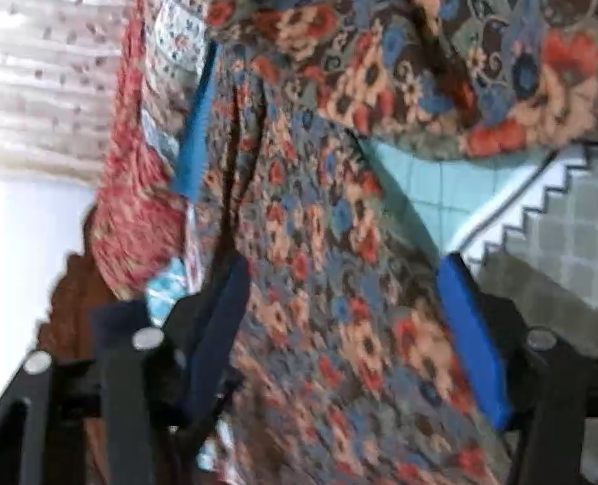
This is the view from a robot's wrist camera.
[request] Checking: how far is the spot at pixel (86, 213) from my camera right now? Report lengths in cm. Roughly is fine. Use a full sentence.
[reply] Seen from the camera, the spot at pixel (86, 213) lies at a depth of 168 cm.
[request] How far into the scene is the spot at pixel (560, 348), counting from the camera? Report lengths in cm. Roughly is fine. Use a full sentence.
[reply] In camera coordinates, the spot at pixel (560, 348) has a depth of 7 cm.
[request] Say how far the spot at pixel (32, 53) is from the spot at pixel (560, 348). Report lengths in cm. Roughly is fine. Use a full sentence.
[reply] The Euclidean distance from the spot at pixel (32, 53) to the spot at pixel (560, 348) measures 179 cm.
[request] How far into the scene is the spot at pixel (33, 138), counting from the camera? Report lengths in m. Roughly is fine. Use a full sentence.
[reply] The camera is separated from the spot at pixel (33, 138) by 1.53 m.
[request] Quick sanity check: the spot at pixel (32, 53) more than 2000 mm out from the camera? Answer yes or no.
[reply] No
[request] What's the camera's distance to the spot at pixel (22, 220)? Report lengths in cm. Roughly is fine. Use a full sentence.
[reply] The spot at pixel (22, 220) is at a depth of 164 cm.
